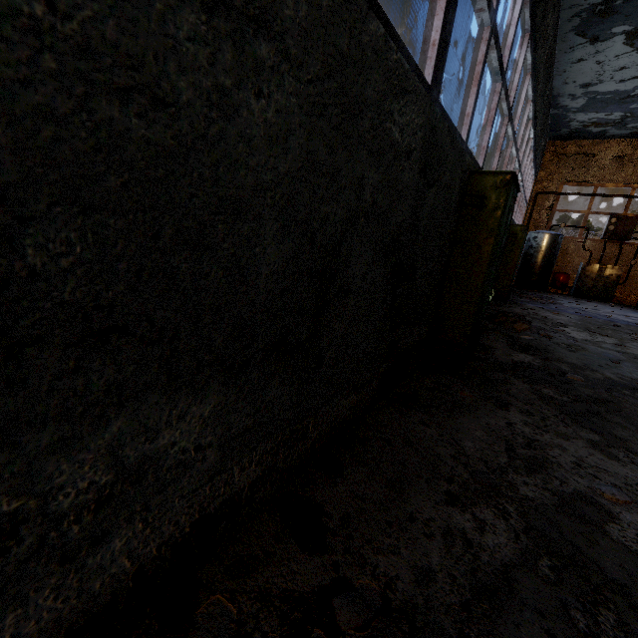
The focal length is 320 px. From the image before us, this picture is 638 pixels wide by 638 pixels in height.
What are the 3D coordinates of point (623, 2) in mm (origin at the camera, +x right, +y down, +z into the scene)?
(6392, -6643, 6695)

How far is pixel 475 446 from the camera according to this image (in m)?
2.70

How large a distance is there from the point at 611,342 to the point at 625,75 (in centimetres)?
825

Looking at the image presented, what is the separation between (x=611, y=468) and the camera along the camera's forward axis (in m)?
2.64

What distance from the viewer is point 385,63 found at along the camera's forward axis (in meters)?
1.71

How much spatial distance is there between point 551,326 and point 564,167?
38.8 ft

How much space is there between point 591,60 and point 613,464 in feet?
37.5

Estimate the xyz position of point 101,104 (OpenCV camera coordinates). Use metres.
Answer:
(-0.51, -0.50, 0.75)

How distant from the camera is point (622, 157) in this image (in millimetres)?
13875

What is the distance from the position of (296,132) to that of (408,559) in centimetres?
213

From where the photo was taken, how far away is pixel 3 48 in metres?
0.60

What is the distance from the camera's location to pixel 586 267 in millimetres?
14352

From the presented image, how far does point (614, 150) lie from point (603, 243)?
401cm

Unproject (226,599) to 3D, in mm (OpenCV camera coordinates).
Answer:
(-403, 1225, 1393)

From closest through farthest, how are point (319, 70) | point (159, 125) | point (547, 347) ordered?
point (159, 125)
point (319, 70)
point (547, 347)

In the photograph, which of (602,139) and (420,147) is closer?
(420,147)

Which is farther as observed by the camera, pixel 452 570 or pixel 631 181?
pixel 631 181

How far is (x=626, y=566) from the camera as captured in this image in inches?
70.4

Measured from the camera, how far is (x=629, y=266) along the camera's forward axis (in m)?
14.3

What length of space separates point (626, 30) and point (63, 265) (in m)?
12.3

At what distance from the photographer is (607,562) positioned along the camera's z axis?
1797 millimetres

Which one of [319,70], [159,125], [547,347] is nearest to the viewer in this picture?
[159,125]
